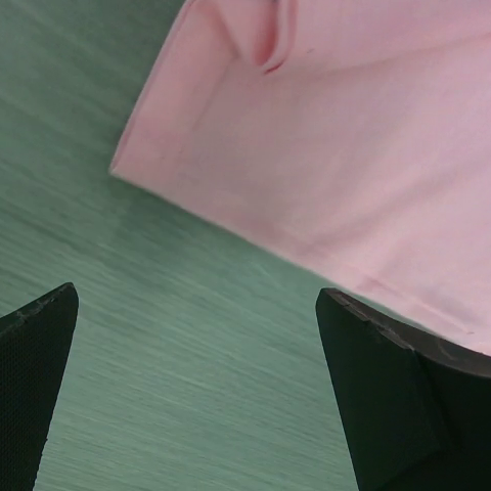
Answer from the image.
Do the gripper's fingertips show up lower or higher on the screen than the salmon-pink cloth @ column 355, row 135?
lower

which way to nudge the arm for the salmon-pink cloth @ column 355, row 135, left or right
right

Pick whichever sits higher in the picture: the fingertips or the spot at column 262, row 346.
the fingertips

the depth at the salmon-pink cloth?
0.165 m

